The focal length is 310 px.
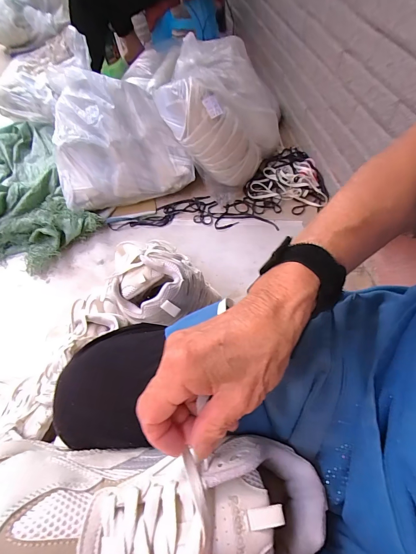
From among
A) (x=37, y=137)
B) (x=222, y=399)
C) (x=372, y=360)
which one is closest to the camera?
(x=222, y=399)

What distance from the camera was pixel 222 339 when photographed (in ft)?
0.607

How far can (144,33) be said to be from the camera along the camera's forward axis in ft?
5.423

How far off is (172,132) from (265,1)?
822mm

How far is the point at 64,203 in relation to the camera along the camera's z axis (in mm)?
978

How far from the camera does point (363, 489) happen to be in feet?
0.722

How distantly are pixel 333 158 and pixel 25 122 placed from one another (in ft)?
4.026

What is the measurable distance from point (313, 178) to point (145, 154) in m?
0.518

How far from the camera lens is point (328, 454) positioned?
255mm

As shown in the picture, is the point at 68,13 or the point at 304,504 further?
the point at 68,13

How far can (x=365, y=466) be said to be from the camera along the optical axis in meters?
0.223

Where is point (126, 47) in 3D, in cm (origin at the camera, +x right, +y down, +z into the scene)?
(-42.9, -120.2, 160.3)

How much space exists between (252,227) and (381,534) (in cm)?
77.2

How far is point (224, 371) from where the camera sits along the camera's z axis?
0.181 m

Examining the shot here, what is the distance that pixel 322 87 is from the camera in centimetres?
85.0

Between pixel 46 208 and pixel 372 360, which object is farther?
pixel 46 208

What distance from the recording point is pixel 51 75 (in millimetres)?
1304

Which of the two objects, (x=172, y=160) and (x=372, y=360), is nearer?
(x=372, y=360)

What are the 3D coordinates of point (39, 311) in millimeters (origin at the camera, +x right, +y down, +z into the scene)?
(-439, 91, 799)

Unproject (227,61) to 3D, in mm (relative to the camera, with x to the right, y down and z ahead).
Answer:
(58, -655, 933)

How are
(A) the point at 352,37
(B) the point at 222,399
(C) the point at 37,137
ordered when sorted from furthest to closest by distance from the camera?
(C) the point at 37,137, (A) the point at 352,37, (B) the point at 222,399

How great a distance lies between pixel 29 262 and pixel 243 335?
2.913 ft

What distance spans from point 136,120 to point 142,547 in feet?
3.311
